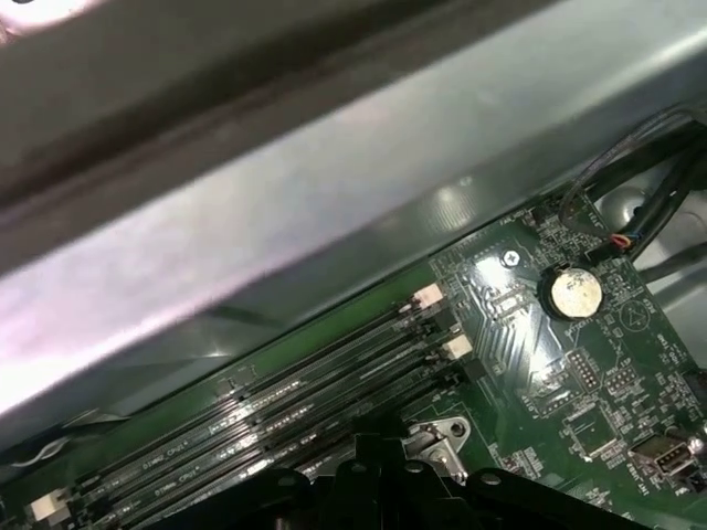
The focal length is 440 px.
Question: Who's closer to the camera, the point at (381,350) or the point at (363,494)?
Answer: the point at (363,494)

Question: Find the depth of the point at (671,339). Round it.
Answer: 0.17 m

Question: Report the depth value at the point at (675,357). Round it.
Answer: 0.17 m

